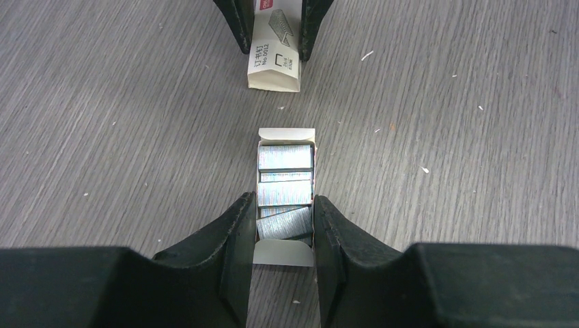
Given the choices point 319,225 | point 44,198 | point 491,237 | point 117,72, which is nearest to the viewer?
point 319,225

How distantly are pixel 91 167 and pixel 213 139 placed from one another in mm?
73

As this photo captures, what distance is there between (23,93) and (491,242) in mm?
289

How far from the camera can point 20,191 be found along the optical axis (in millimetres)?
169

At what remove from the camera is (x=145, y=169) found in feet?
0.549

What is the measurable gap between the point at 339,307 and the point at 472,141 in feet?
0.447

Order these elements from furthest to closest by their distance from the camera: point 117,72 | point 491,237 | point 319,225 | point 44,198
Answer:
1. point 117,72
2. point 44,198
3. point 491,237
4. point 319,225

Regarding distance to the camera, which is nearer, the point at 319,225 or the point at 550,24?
the point at 319,225

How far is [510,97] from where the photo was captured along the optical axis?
0.164 meters

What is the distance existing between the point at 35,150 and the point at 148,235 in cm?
9.2

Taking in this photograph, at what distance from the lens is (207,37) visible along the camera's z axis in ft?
0.621

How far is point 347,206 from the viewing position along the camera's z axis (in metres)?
0.154

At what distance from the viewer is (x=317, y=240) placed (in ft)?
0.343

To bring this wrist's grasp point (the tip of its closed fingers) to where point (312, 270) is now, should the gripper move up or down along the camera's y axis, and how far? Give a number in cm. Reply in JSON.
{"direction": "down", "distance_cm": 3.4}

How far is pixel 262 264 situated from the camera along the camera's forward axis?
148 mm

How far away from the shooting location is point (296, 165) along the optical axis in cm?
14.7

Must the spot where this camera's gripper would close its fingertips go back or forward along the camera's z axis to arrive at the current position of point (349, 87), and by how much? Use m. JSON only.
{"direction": "forward", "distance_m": 0.023}

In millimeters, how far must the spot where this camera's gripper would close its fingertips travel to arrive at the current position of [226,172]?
38

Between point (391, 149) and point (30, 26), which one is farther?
point (30, 26)

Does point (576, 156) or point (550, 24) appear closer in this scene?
point (576, 156)

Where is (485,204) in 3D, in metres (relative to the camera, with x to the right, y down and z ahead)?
(0.100, 0.020, 0.149)

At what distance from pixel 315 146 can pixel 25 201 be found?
0.553ft

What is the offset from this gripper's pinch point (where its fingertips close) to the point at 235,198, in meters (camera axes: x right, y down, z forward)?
(-0.027, 0.000, 0.009)

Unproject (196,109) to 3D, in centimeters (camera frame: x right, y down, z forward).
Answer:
(-5.5, -3.3, 17.5)

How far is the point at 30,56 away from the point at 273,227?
0.202 meters

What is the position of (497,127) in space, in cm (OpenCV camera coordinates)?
(11.4, -2.1, 15.9)

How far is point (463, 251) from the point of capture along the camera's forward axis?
0.110 feet
